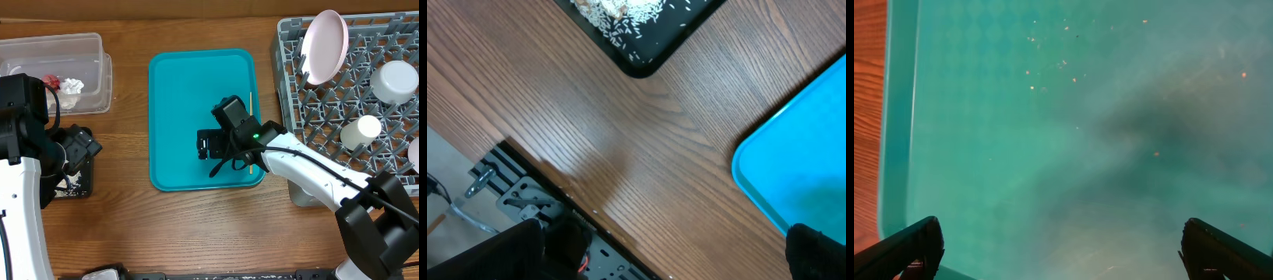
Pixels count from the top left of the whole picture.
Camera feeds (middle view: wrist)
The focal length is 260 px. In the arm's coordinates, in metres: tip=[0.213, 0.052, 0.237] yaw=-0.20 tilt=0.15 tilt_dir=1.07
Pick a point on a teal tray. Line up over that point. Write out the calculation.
Teal tray: at (839, 142)
Where the gripper would land: (657, 108)
Gap right in the picture: about 0.253 m
Gap up in the picture: about -0.045 m
Picture right, in the arm's axes = (cos(yaw), sin(yaw)) = (cos(-0.20), sin(-0.20)) = (0.980, -0.199)
Picture up, in the arm's axes = (-sin(yaw), cos(yaw)) = (0.199, 0.980)
Move = gap right * picture right + gap up * picture up = 0.253 * (0.980, -0.199) + (-0.045) * (0.199, 0.980) = (0.239, -0.094) m
Target = tip + move = (0.213, 0.052) + (0.239, -0.094) = (0.452, -0.042) m
Distance to move = sqrt(0.239^2 + (-0.094)^2) = 0.257 m
Lined up before moving (within 0.02 m)? 0.257 >= 0.02, so no
